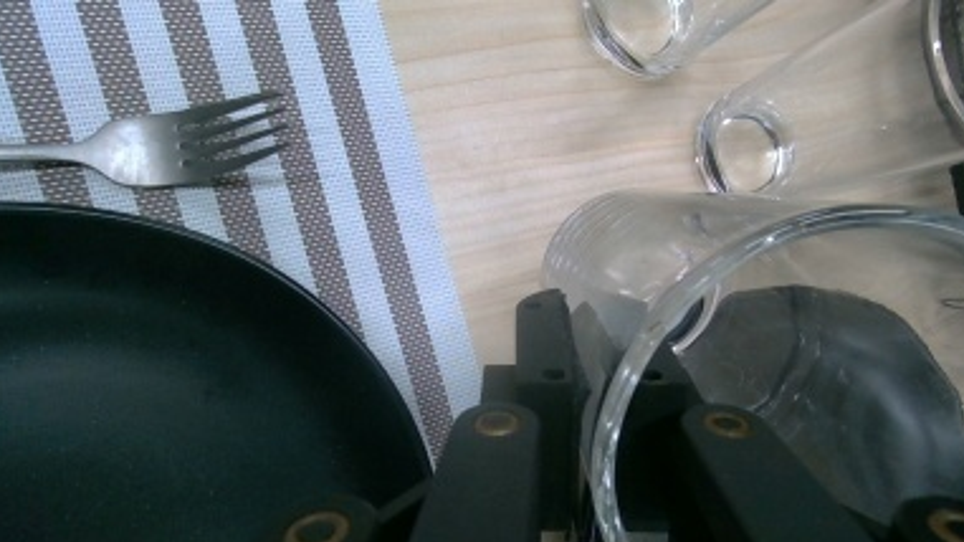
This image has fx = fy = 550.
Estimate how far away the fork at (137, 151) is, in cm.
18.1
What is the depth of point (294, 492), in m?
0.179
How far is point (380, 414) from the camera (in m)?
0.176
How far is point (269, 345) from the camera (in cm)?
17.2
